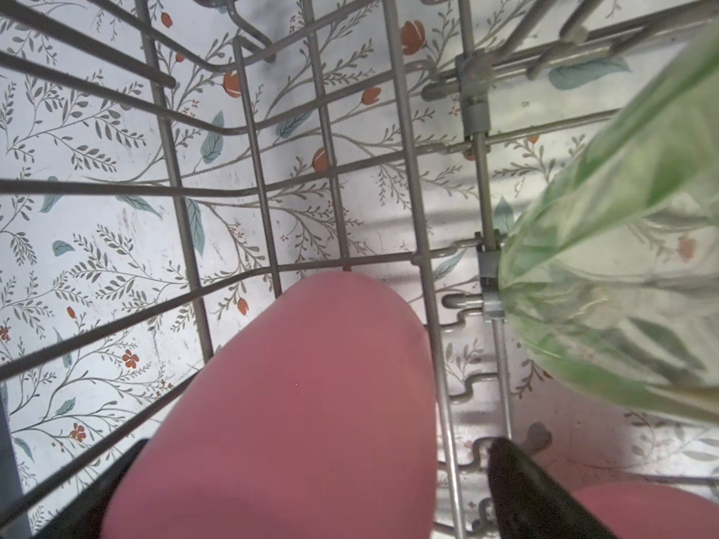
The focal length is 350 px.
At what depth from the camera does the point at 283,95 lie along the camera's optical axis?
0.202m

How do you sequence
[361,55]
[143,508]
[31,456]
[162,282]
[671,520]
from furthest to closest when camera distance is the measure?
[31,456], [162,282], [361,55], [671,520], [143,508]

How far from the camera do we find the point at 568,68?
17.5 cm

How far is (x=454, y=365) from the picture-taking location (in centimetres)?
20.7

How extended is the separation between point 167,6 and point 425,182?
193mm

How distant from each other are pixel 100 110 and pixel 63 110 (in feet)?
0.115

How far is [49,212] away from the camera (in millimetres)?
250

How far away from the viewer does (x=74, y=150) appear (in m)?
0.238

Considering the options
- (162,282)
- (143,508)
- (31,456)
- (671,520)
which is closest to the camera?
(143,508)

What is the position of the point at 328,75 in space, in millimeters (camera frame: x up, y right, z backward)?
(102, -18, -196)

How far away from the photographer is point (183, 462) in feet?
0.205

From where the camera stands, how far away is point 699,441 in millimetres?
189

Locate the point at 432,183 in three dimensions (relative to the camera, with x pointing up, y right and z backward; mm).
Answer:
(43, 38, -194)

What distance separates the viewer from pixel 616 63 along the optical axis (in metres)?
0.171

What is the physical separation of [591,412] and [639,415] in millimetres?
20

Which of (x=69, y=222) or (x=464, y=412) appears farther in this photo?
(x=69, y=222)

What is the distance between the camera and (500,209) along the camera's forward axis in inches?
7.47

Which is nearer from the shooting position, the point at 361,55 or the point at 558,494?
the point at 558,494

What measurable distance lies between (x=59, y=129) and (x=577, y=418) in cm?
37.8

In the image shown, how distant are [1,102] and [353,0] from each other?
0.931 feet

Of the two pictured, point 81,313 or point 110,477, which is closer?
point 110,477

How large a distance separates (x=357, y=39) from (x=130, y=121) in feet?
0.531

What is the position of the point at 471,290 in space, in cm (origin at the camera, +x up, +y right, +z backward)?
(-1.0, 5.9, -19.9)
